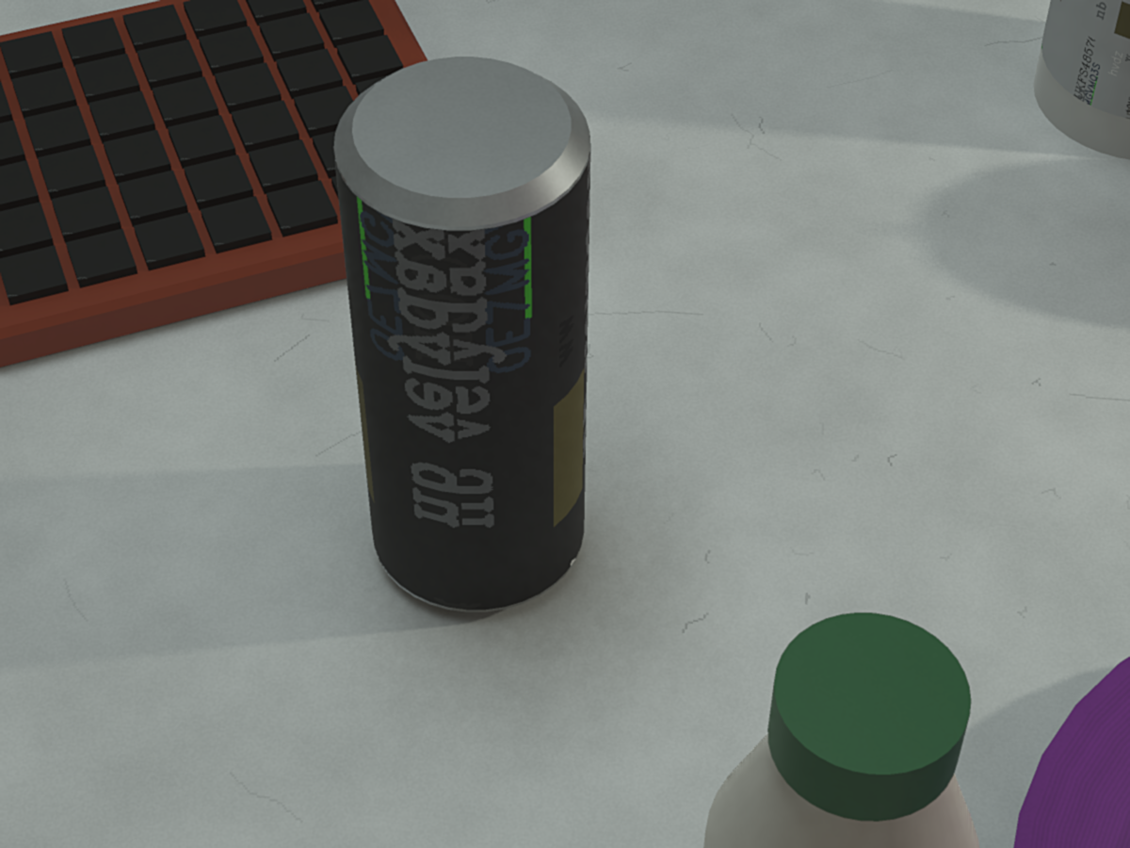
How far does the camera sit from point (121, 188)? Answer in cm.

Roughly 59.5 cm.

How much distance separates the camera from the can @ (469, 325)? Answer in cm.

Close to 43.9 cm.

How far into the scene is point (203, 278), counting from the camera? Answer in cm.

Looks like 57.6 cm.

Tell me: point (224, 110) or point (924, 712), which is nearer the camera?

Point (924, 712) sits closer.

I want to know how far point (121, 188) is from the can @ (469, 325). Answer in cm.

Roughly 19.4 cm.

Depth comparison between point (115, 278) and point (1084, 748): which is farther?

It would be point (115, 278).

